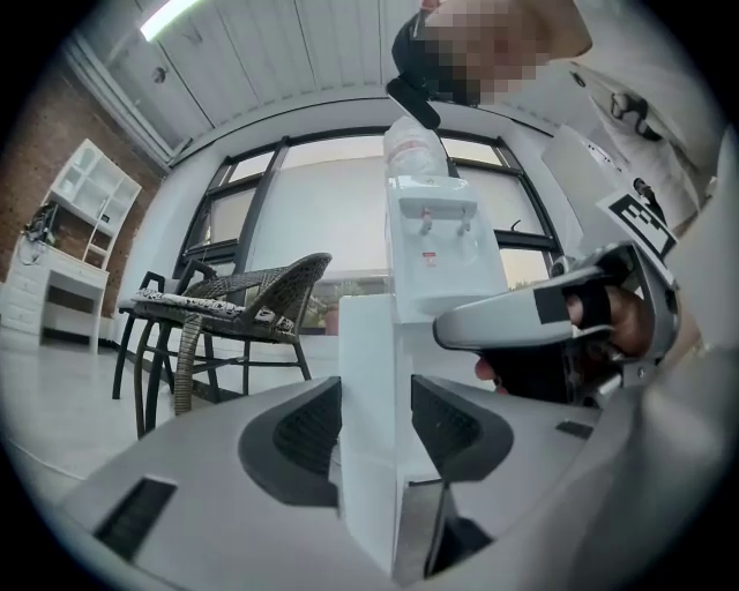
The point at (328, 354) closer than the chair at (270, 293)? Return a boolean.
False
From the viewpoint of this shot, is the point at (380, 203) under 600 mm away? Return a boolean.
False
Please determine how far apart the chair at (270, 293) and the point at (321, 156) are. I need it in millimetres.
About 1936 mm.
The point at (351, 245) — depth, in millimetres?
Approximately 1186 mm.
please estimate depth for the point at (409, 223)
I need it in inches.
The camera is 18.3 in from the point at (409, 223).
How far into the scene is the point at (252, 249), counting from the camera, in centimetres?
Around 121.7 cm.
